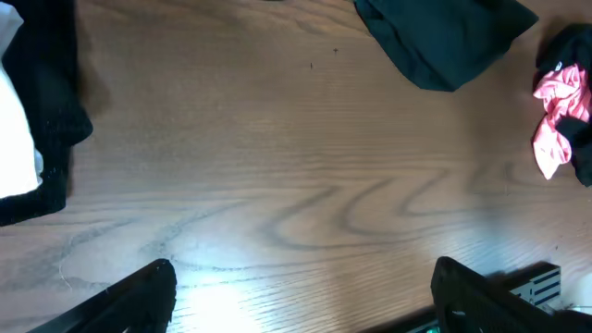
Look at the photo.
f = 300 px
To be level with the white garment at (19, 176), the gripper must still advance 8.8 cm.
To be level with the black garment at (442, 37), the gripper must still advance 36.2 cm.
The side offset from the fingertips to the black garment at (442, 37) works out to 19.2 cm to the right.
The off-center distance of the white garment at (19, 176) from the gripper centerline is 16.8 cm to the left.
For the fingers to point right at the black garment at (442, 37), the wrist-cam view says move up.
